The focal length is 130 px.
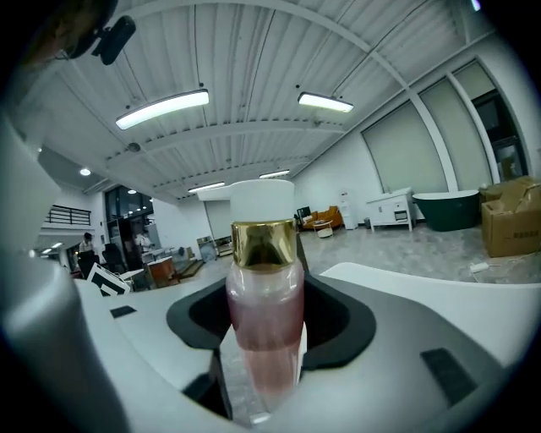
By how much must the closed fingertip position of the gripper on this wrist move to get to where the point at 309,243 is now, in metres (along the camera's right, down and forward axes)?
(1.062, 0.794, 3.342)

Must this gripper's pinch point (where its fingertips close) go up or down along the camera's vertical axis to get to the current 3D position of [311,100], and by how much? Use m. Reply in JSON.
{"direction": "up", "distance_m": 1.699}

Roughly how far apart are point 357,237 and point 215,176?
4217mm

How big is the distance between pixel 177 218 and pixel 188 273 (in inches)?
101.36

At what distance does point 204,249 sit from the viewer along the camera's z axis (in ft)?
14.233

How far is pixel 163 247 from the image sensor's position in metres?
4.270

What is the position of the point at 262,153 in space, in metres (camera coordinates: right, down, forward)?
(-0.272, -1.706, 3.415)

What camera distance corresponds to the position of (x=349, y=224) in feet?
11.394

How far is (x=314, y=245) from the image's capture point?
10.358 feet

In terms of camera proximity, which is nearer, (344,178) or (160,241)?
(344,178)

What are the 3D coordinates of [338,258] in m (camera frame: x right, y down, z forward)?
(1.188, 0.799, 2.071)

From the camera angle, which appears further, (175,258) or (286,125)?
(175,258)

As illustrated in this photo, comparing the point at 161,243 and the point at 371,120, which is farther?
the point at 161,243

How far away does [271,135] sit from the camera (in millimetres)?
2679

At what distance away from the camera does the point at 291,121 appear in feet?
7.427

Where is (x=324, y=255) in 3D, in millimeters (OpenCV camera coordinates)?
(1044, 844, 2392)

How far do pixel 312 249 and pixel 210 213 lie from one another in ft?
13.755

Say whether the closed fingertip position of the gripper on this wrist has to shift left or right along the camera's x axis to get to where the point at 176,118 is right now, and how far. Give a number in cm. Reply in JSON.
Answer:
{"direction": "left", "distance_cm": 141.0}

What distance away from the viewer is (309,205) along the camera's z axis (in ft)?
18.093

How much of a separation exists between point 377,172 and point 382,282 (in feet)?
10.451

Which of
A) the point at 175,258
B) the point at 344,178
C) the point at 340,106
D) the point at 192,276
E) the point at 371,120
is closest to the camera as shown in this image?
the point at 340,106

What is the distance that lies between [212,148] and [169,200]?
10.286 feet

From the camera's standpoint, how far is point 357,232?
9.766 feet

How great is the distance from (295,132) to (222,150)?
1767mm

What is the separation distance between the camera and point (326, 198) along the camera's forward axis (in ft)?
14.635

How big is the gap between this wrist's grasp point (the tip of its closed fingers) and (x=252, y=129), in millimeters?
2485

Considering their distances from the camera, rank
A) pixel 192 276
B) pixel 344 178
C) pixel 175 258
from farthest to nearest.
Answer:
1. pixel 175 258
2. pixel 344 178
3. pixel 192 276
